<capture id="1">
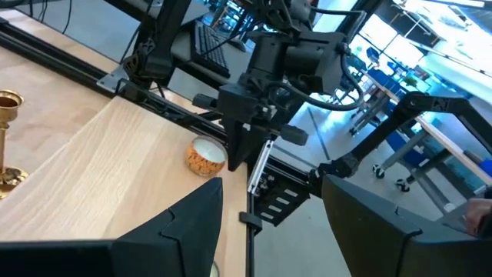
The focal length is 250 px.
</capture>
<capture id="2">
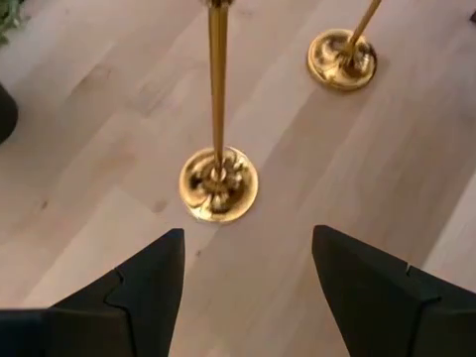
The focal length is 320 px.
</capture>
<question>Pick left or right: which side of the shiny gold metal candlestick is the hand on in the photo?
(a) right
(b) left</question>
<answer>(b)</answer>
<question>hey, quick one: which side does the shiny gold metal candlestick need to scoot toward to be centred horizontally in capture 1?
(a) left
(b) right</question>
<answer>(b)</answer>
